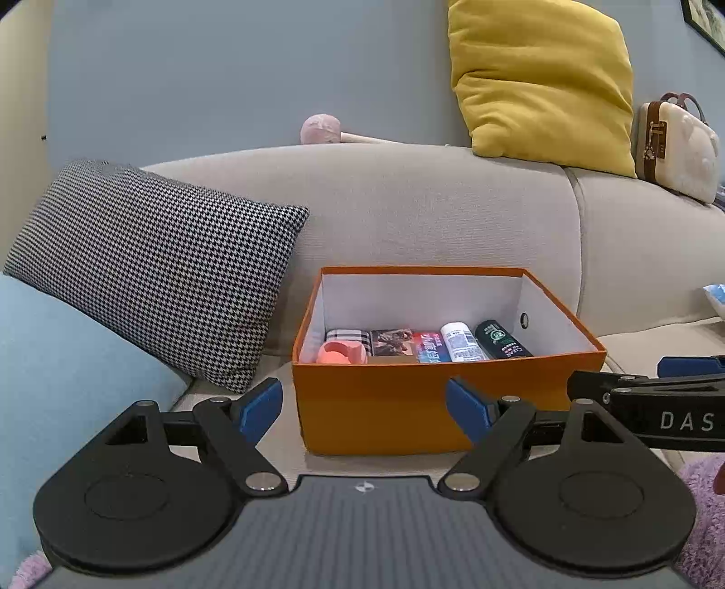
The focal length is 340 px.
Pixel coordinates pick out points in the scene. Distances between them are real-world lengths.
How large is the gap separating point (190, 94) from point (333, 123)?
1.177ft

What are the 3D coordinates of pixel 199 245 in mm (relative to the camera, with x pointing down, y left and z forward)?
(-69, 208, 374)

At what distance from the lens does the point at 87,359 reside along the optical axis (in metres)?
0.23

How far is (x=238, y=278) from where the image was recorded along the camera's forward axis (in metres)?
0.39

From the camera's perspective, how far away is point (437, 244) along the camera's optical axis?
497 millimetres

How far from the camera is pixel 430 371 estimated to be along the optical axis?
254 mm

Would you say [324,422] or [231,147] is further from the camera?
[231,147]

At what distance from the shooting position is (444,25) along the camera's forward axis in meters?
0.53

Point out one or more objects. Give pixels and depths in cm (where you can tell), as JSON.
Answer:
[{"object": "yellow cushion", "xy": [544, 77], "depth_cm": 45.4}, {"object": "white bottle", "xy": [462, 342]}, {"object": "light blue cushion", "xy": [59, 376]}, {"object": "pink plush", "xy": [322, 129], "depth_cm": 63.0}, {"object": "orange box", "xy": [385, 408], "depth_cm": 27.0}, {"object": "red-blue pack", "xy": [431, 347]}]

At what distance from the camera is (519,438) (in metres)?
0.07

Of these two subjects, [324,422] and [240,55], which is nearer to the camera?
[324,422]

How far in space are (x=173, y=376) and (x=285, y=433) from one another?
15.0 cm

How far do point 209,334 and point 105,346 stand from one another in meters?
0.14

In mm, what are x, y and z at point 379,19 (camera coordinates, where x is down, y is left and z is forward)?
(-610, -30, 526)

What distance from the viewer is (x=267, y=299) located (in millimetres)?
410

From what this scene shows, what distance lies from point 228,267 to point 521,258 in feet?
1.46

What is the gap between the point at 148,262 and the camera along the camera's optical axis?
355 millimetres
